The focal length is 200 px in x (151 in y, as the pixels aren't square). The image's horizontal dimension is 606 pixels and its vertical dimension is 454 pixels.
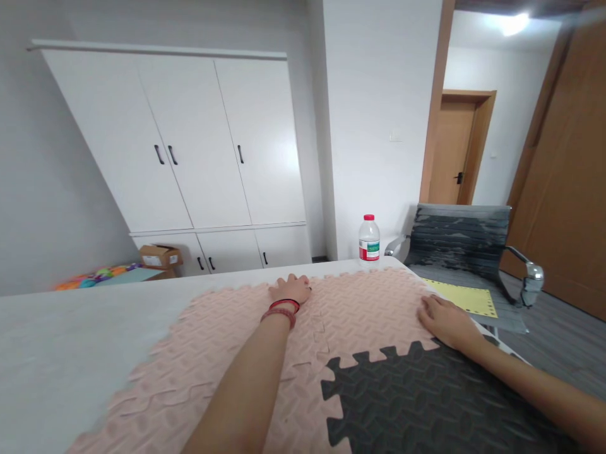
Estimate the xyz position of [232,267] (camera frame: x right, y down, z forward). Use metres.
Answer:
(-0.531, 0.413, 1.618)

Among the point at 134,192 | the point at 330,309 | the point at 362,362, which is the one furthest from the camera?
the point at 134,192

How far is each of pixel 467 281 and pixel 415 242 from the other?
402mm

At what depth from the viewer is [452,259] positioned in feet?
3.527

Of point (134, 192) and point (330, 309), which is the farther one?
point (134, 192)

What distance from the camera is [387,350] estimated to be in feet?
1.036

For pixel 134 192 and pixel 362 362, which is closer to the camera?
pixel 362 362

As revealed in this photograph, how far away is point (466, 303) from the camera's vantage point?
2.467 ft

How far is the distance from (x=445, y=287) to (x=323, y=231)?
4.040 feet

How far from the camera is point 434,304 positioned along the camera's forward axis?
0.374m

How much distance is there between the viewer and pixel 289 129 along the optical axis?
1.134 metres

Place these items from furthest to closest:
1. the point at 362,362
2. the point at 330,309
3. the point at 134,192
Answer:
1. the point at 134,192
2. the point at 330,309
3. the point at 362,362

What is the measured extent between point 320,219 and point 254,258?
0.766 meters

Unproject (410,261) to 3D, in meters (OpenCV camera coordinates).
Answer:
(0.695, 0.299, 1.195)

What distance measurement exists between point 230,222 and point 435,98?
157.6 cm

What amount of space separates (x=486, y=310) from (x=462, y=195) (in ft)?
10.270

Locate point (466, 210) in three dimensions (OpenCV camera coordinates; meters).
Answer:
(0.915, -0.123, 0.975)

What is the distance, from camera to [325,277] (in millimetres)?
585

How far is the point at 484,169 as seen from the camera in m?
2.529

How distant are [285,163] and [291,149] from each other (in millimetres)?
111

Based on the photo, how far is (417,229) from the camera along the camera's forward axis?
1165 mm

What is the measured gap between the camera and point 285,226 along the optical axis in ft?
4.726
